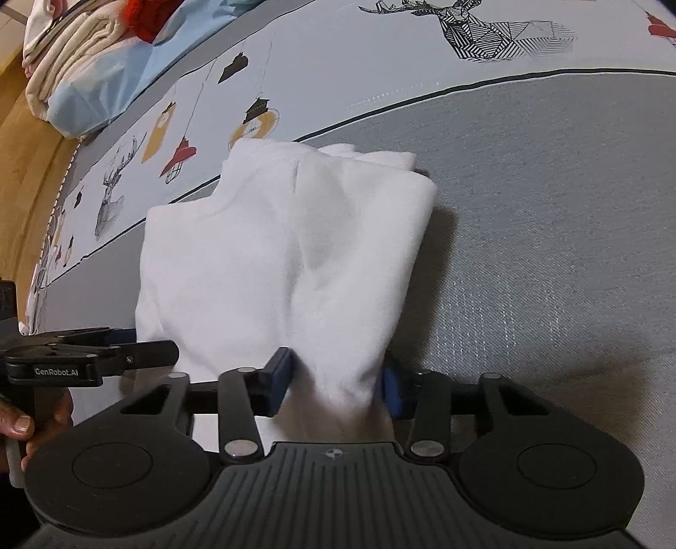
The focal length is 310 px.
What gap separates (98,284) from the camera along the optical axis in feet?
1.29

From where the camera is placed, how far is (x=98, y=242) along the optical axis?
0.44 metres

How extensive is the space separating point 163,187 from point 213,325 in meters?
0.27

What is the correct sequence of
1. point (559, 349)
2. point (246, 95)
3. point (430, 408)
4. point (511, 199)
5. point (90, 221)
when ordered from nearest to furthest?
point (430, 408)
point (559, 349)
point (511, 199)
point (246, 95)
point (90, 221)

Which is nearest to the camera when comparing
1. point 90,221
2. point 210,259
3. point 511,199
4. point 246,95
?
point 511,199

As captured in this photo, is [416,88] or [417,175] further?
[416,88]

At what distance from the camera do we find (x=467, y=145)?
0.18 meters

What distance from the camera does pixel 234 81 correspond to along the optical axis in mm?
348

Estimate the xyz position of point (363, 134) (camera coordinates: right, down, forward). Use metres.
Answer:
(0.021, -0.110, 0.217)

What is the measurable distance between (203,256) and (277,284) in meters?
0.07

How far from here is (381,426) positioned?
0.13 m

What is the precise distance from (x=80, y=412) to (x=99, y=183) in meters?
0.49

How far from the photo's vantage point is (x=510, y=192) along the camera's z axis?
6.20 inches

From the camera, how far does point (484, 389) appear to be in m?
0.08

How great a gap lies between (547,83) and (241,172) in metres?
0.23

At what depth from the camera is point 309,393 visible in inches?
5.43

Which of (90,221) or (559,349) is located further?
(90,221)

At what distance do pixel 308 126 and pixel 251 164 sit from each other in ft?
0.32

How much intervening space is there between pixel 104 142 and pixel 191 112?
555 millimetres

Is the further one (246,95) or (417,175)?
(246,95)

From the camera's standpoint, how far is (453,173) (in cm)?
17.7

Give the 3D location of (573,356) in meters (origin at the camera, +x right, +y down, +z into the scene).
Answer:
(0.118, 0.036, 0.122)

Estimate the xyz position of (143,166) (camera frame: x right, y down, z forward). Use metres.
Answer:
(-0.311, -0.188, 0.417)
